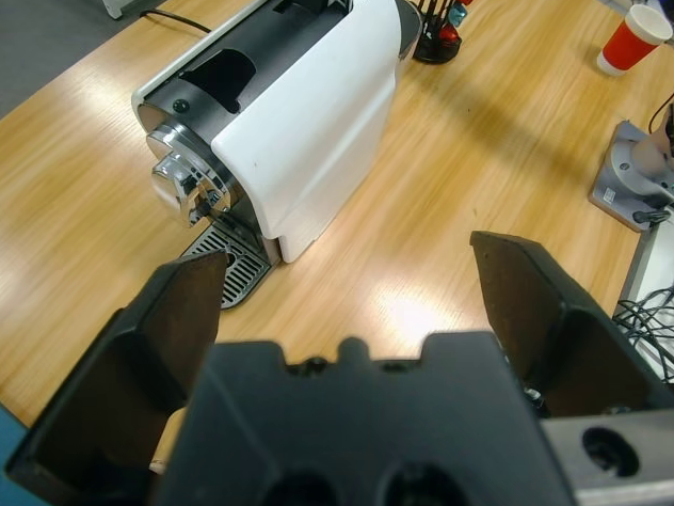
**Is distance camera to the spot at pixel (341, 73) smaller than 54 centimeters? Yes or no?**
yes

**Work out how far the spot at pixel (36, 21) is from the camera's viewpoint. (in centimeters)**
About 143.9 centimeters.

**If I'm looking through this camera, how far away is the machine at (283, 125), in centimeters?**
The depth is 20.7 centimeters.

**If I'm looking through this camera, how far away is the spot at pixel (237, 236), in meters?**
Close to 0.338 meters.

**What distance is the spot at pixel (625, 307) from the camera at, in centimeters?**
The depth is 41.3 centimeters.

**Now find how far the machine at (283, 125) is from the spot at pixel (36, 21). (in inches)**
That's roughly 81.1 inches.

